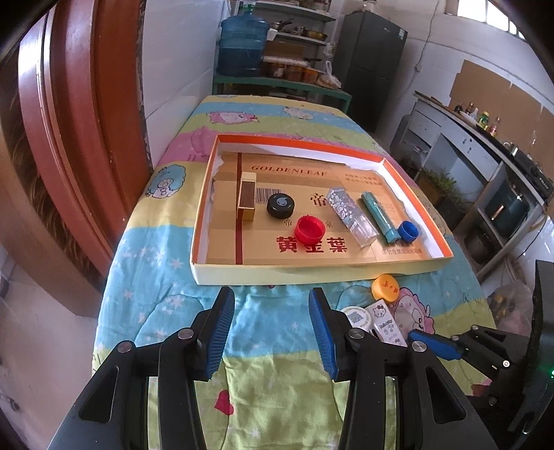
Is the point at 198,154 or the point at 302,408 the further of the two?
the point at 198,154

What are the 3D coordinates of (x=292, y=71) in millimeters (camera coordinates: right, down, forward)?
(113, -971, 971)

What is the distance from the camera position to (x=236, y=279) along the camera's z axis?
0.547 ft

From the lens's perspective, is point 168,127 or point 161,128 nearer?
point 161,128

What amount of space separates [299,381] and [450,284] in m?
0.246

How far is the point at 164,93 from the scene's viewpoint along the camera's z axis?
0.857ft

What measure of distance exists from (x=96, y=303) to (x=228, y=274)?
525 millimetres

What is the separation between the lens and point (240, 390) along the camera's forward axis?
122 mm

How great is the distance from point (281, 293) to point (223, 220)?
0.321 feet

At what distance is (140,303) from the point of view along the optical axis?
149 millimetres

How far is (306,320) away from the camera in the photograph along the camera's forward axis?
16.6cm

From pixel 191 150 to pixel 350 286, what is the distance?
30.7 centimetres

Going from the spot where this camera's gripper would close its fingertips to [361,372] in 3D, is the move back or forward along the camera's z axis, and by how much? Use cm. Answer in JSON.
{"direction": "back", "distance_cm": 7.5}

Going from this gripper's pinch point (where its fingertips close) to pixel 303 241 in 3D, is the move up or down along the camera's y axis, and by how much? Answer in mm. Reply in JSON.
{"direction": "up", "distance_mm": 31}

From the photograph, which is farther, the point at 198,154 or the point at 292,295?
the point at 198,154

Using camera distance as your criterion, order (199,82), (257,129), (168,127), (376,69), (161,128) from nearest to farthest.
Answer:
(161,128)
(168,127)
(257,129)
(199,82)
(376,69)

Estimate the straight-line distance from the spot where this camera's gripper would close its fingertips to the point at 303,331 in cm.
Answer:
5.6

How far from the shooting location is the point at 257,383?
12.8 centimetres

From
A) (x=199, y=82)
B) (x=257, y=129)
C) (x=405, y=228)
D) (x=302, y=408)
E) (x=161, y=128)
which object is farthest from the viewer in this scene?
(x=199, y=82)

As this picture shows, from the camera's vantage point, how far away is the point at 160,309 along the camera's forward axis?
0.151m

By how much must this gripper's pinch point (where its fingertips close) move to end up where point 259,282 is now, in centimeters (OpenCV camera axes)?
(-1.2, 0.3, 4.5)

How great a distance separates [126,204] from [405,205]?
40.5 centimetres

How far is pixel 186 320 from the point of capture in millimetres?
150

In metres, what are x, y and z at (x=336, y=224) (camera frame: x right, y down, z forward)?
(0.074, -0.016, 0.244)

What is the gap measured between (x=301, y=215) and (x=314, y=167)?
0.402ft

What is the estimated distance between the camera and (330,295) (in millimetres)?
185

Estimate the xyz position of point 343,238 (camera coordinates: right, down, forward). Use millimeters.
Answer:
(79, 1, 232)
